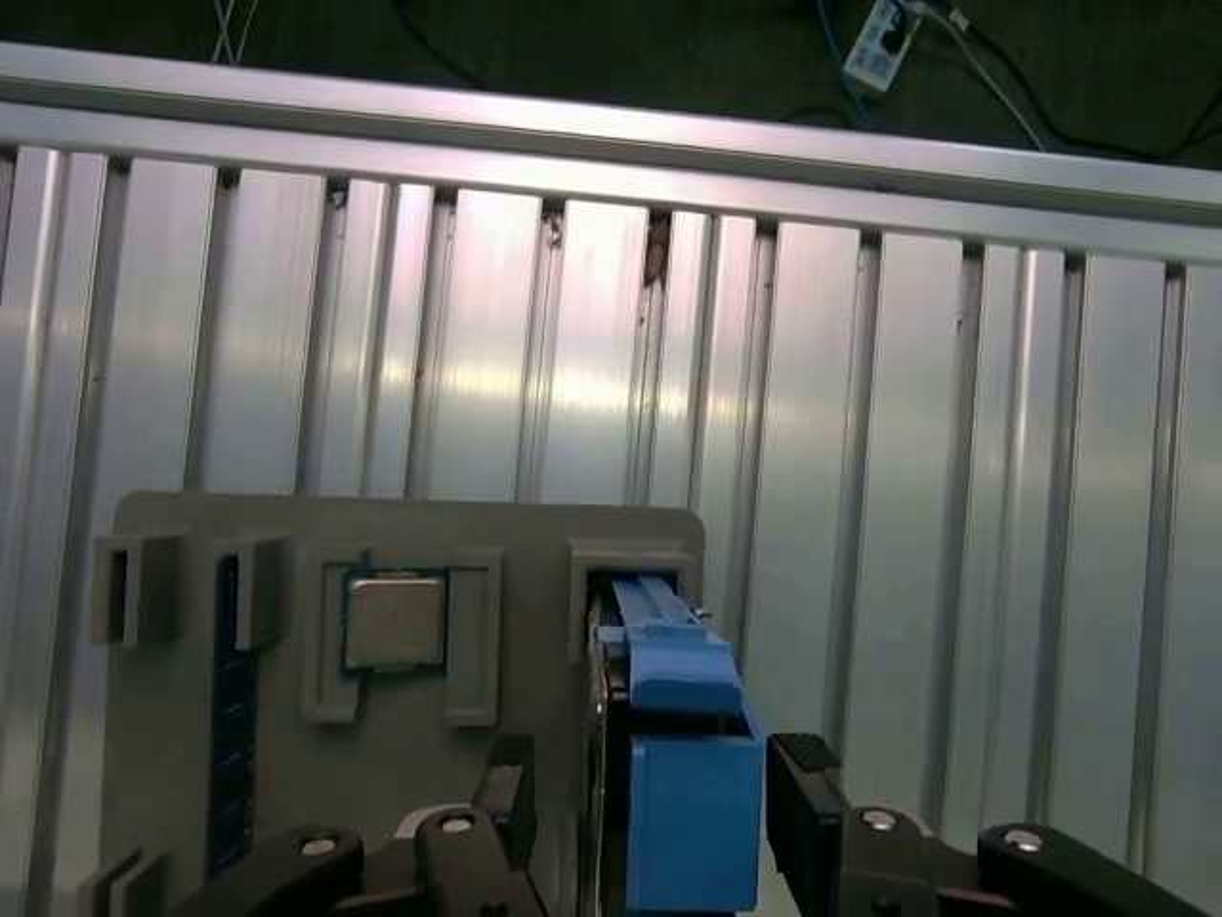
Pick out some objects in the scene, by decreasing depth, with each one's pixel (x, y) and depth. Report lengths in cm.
- white power strip: [867, 63]; 114.1 cm
- square CPU chip: [394, 619]; 25.6 cm
- blue plastic device: [695, 782]; 11.6 cm

